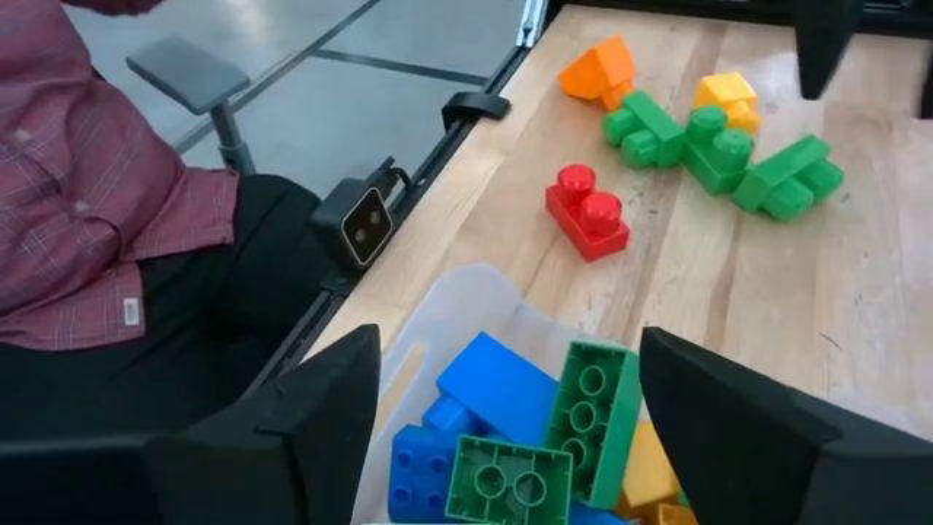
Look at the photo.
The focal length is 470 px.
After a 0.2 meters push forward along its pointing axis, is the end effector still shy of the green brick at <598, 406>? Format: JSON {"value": false}
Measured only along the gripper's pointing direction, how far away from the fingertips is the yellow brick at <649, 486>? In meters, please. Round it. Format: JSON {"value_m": 0.06}
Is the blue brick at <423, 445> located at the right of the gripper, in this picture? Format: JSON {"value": false}
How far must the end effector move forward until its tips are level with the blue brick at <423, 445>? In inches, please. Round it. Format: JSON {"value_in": 3}
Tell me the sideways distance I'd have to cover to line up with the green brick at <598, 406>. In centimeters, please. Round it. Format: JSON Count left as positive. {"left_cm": -4}
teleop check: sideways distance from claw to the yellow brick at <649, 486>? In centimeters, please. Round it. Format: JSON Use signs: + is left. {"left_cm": -7}
